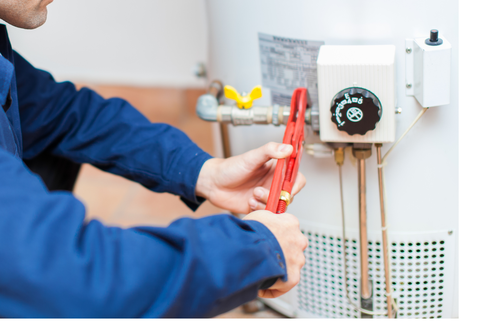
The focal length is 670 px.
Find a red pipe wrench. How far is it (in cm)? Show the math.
Location: (294, 159)
Endpoints: (276, 212), (304, 88)
Size in pixels = sqrt((304 - 276)^2 + (212 - 88)^2) = 127 px
Actual size ≈ 18.5 cm
Depth = focal length * actual size / size in pixels = 670 * 18.5 / 127 = 97.6 cm
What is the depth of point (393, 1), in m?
0.956
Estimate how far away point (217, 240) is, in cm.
80.6
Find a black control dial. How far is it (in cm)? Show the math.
Location: (356, 110)
Endpoints: (331, 108), (382, 113)
Size in pixels = sqrt((382 - 331)^2 + (113 - 108)^2) = 51 px
Actual size ≈ 7.3 cm
Depth = focal length * actual size / size in pixels = 670 * 7.3 / 51 = 95.9 cm
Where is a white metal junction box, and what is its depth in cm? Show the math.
Location: (359, 76)
Endpoints: (353, 46), (361, 141)
Size in pixels = sqrt((361 - 353)^2 + (141 - 46)^2) = 95 px
Actual size ≈ 13.7 cm
Depth = focal length * actual size / size in pixels = 670 * 13.7 / 95 = 96.6 cm
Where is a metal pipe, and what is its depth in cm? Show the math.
Location: (384, 234)
Endpoints: (378, 143), (390, 317)
Size in pixels = sqrt((390 - 378)^2 + (317 - 143)^2) = 174 px
Actual size ≈ 28.1 cm
Depth = focal length * actual size / size in pixels = 670 * 28.1 / 174 = 108.2 cm
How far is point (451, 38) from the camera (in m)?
0.963
